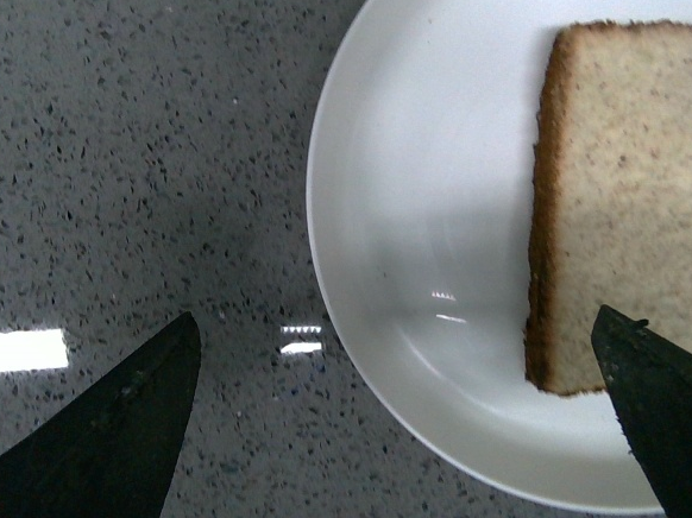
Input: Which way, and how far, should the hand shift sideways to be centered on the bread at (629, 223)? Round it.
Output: 7 centimeters to the right
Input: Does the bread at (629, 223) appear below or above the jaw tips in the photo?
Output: above
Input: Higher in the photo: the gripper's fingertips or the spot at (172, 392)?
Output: the gripper's fingertips
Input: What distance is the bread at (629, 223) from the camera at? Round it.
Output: 13 centimeters
